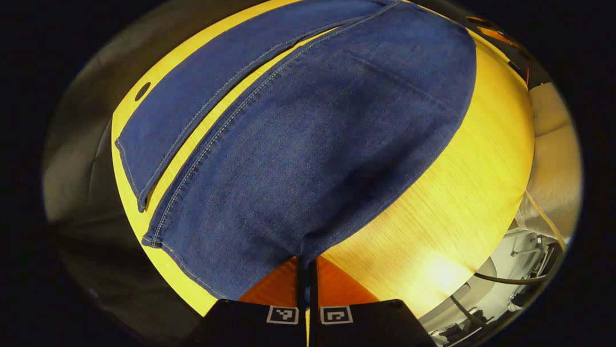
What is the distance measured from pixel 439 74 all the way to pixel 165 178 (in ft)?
0.96

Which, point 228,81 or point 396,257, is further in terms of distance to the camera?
point 228,81

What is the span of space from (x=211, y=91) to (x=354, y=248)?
0.649 ft

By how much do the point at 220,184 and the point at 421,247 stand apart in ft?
0.51

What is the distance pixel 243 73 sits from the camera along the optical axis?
14.2 cm

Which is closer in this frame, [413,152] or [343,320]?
[343,320]

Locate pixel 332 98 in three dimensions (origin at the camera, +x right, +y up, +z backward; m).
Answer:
(0.017, 0.061, -0.120)

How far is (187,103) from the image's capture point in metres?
0.15

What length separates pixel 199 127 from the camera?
14.5 centimetres

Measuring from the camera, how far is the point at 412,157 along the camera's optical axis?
106 millimetres

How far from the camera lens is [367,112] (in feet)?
0.38

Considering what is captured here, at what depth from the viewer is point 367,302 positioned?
60mm

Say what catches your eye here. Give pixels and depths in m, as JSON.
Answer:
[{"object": "yellow wooden table", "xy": [457, 203], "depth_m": 0.099}]

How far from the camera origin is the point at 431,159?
0.344 ft

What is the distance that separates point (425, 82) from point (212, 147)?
187 mm

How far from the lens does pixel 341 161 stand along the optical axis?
0.12 meters

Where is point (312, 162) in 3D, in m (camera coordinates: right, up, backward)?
(0.003, 0.008, -0.117)

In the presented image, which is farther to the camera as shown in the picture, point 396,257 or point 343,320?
point 396,257
